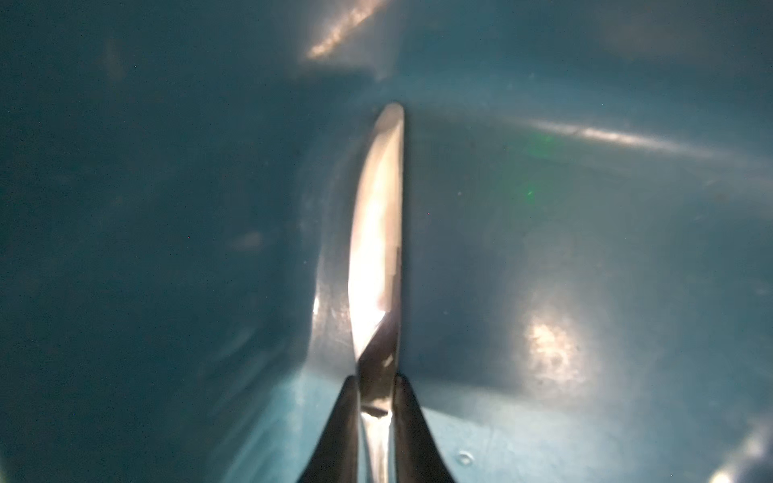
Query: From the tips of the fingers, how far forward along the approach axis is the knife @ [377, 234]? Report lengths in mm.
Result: 9 mm
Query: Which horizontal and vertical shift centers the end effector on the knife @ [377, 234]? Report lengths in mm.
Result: left by 0 mm and up by 54 mm
